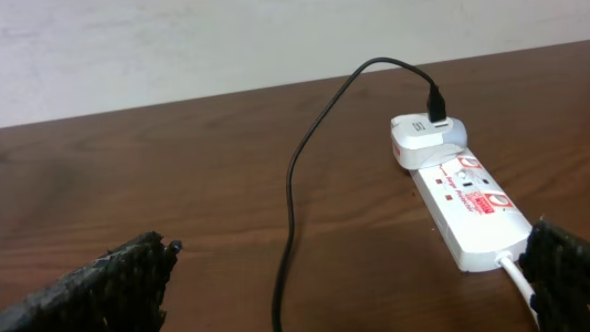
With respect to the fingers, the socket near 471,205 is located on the right.
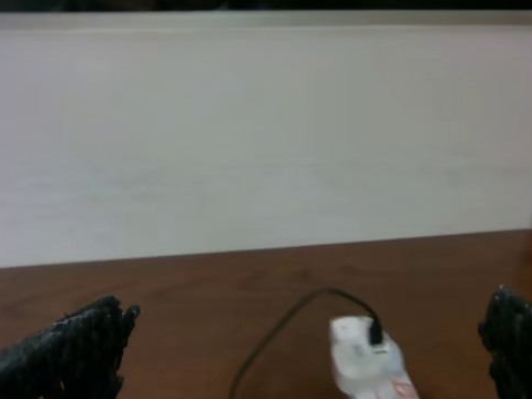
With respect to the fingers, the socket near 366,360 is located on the right.
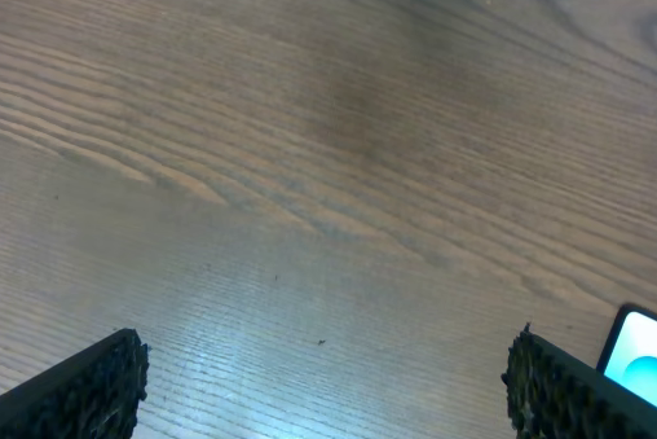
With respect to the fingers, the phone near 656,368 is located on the right.
